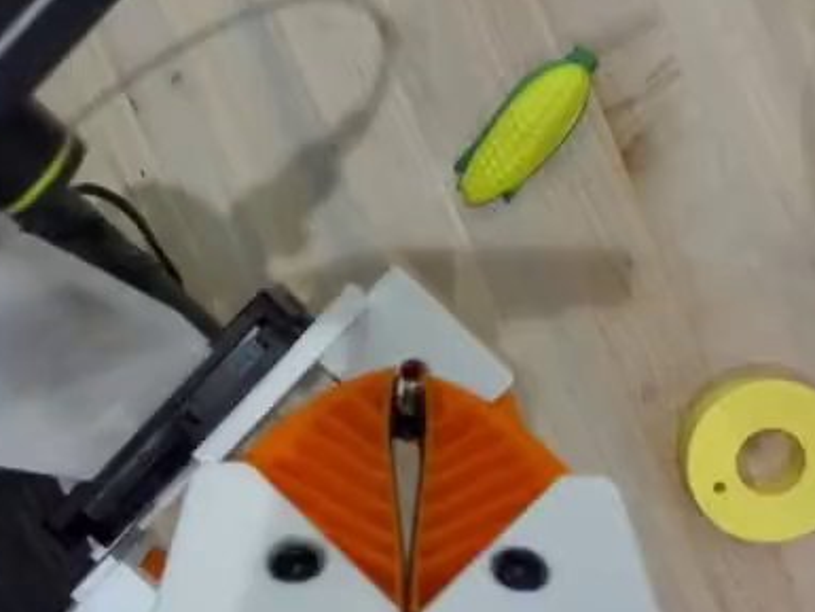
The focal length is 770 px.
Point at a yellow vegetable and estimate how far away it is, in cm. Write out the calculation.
Location: (530, 121)
Endpoints: (470, 204), (587, 51)
Apparent size = sqrt((587 - 470)^2 + (204 - 51)^2) = 193 px
Real size ≈ 9.3 cm
Depth = focal length * real size / apparent size = 770 * 9.3 / 193 = 37.1 cm
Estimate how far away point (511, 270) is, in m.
0.42
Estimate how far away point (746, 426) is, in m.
0.41
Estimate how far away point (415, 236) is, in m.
0.42
